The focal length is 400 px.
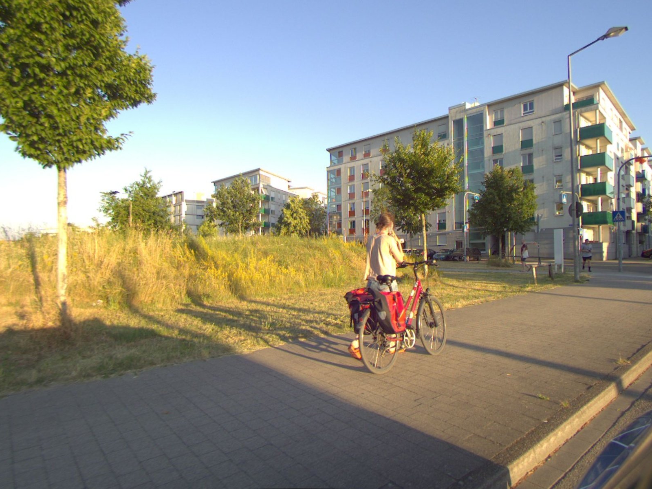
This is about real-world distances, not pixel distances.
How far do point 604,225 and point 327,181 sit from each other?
40030mm

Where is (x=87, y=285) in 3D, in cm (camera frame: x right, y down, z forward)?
(-489, 80, 797)

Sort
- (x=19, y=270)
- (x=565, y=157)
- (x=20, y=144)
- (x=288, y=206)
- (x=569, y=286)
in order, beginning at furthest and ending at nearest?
(x=565, y=157) → (x=288, y=206) → (x=569, y=286) → (x=19, y=270) → (x=20, y=144)

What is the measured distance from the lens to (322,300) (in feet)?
32.0

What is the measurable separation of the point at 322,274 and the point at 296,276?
137cm

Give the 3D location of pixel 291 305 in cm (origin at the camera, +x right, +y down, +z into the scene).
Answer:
(-79, 130, 889)

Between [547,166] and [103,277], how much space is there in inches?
1882

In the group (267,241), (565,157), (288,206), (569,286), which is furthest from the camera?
(565,157)

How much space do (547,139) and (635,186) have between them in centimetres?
2201

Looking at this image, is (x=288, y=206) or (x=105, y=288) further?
(x=288, y=206)

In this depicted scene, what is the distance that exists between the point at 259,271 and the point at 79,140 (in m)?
8.03

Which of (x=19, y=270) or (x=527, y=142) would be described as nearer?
(x=19, y=270)

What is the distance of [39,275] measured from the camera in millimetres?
7729

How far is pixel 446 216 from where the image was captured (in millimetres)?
54249

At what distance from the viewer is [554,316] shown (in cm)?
785

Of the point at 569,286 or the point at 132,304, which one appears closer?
the point at 132,304

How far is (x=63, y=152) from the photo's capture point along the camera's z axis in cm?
495

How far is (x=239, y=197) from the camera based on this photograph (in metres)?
29.9

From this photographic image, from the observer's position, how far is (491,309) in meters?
8.60

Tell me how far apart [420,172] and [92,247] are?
33.2 feet

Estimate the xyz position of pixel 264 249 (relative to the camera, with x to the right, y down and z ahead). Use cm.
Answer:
(-230, 16, 1488)

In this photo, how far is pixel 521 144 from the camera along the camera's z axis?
47.5 m

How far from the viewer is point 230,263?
12175 millimetres
